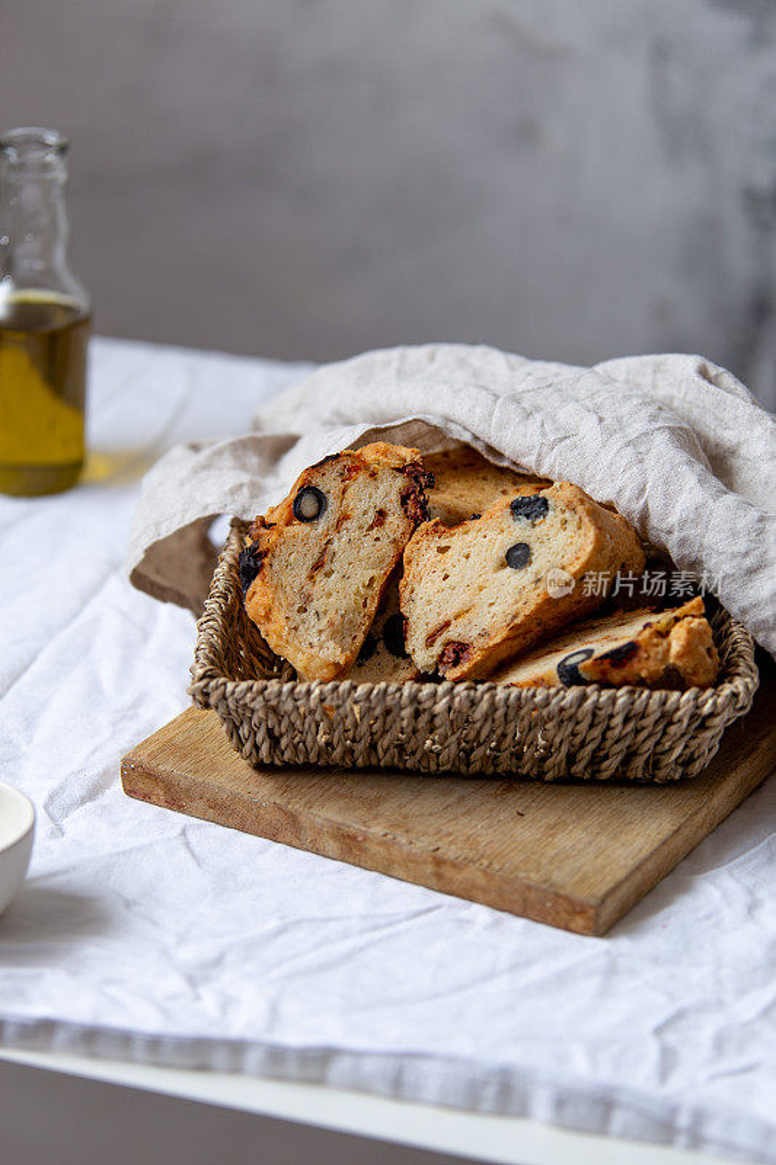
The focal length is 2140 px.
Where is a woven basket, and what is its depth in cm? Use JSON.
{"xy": [456, 709], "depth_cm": 89.7}
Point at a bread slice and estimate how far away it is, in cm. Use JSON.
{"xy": [508, 578], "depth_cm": 94.2}
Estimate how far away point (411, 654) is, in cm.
95.5
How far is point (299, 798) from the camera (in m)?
0.910
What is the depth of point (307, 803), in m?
0.907
